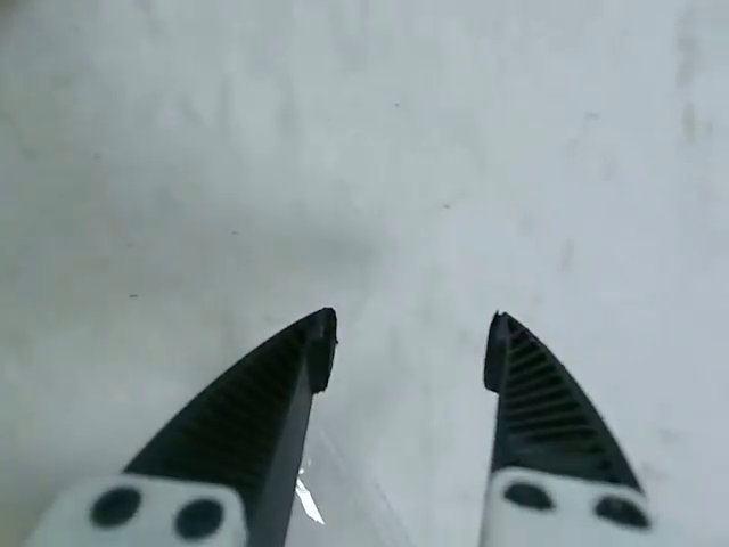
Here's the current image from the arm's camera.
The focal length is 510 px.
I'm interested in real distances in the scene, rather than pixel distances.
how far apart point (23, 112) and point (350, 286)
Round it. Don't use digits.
Five inches

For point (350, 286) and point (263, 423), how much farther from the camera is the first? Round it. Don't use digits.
Three inches

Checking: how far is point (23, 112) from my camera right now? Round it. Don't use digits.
Six inches

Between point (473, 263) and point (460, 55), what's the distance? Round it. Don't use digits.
Three inches

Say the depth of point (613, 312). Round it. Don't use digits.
Seven inches

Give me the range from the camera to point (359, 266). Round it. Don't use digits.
Seven inches

